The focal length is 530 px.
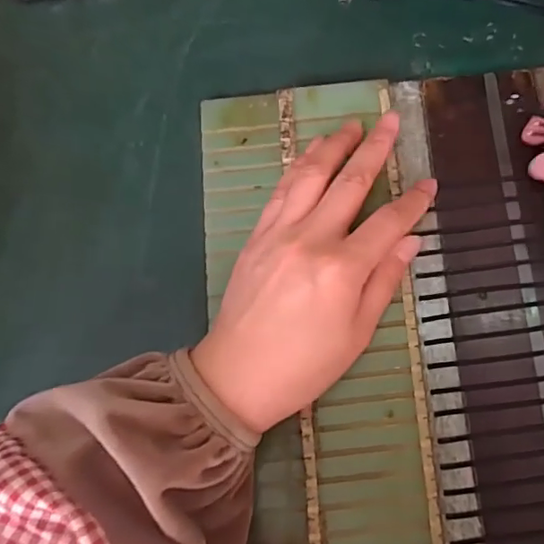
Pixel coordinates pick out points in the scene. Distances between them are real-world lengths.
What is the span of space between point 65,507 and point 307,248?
0.439ft

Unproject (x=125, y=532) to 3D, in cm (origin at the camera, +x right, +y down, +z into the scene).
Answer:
(-5.2, 9.7, 21.8)

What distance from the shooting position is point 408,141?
29.3 centimetres

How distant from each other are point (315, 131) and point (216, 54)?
85 mm

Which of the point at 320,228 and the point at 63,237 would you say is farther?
the point at 63,237

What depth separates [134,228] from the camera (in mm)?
321

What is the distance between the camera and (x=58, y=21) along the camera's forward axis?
0.359 m

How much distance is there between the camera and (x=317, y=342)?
239 millimetres

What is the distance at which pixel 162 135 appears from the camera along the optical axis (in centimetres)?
33.1

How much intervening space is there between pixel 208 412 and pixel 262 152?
0.148 m

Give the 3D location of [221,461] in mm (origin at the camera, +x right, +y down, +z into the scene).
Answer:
(-18, 78, 232)

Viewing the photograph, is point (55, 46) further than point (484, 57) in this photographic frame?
Yes

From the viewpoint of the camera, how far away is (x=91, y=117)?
0.337 meters

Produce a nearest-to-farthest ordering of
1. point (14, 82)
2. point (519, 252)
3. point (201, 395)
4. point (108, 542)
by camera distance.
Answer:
point (108, 542), point (201, 395), point (519, 252), point (14, 82)

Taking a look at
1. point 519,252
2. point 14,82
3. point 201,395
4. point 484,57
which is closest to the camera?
point 201,395

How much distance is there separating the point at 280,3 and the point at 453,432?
0.897 feet

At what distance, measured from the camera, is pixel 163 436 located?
22.9 centimetres

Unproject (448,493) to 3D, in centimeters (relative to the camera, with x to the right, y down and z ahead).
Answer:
(8.9, 11.0, 25.5)

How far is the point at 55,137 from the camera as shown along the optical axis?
0.337 metres

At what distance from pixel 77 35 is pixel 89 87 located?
0.038 meters

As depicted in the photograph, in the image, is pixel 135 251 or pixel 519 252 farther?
pixel 135 251

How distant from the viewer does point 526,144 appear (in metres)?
0.275

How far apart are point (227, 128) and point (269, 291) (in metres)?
0.118
